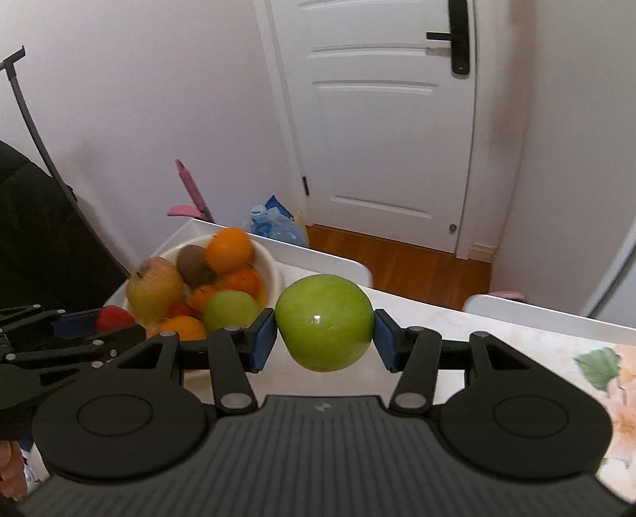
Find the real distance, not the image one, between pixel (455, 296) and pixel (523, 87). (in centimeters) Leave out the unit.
88
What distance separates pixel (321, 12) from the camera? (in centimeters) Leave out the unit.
85
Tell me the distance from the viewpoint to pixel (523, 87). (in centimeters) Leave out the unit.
70
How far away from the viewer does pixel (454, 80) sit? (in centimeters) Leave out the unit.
82
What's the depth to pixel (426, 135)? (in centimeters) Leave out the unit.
102
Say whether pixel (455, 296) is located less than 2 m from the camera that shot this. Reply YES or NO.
YES
